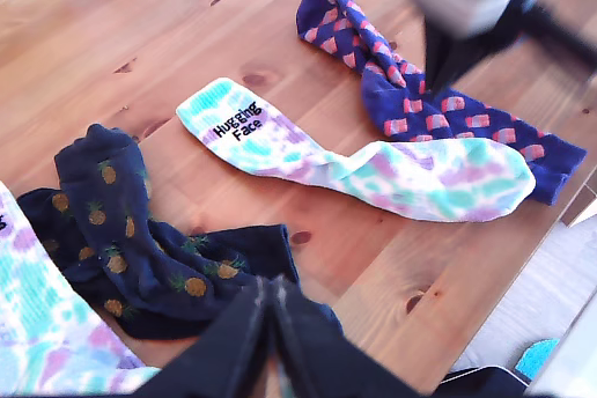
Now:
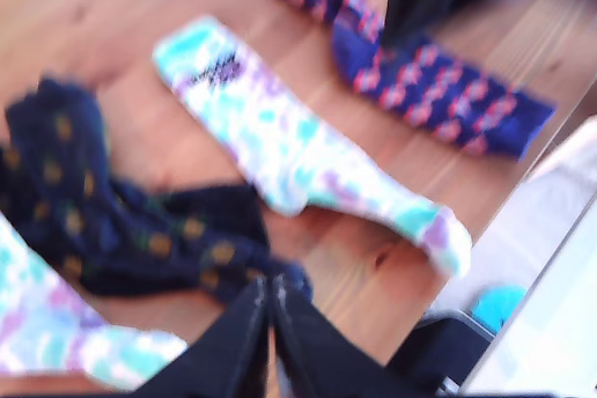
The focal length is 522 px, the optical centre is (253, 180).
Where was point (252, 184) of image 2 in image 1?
[282, 226]
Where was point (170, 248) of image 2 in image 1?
[206, 288]
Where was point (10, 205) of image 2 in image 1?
[57, 248]
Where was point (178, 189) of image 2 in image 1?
[213, 231]
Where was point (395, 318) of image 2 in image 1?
[427, 364]
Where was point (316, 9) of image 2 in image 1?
[347, 57]
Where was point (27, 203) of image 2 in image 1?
[72, 246]
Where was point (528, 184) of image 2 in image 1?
[572, 223]
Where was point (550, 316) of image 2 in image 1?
[586, 365]
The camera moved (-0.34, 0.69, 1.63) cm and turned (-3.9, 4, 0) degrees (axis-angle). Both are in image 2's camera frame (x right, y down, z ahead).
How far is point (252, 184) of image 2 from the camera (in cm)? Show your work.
Match in image 1: (282, 226)
Lens distortion: small
With the camera's turn undone = (282, 226) rotated by (3.9, -4, 0) degrees = (245, 190)
Parallax in x = 245 - 252 = -7 px, too small to triangulate
Depth: about 40.6 cm
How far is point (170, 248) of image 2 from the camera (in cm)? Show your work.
Match in image 1: (206, 288)
Lens distortion: small
With the camera's turn undone = (206, 288) rotated by (3.9, -4, 0) degrees = (170, 252)
Parallax in y = 252 - 248 = 4 px, too small to triangulate
Depth: about 35.4 cm
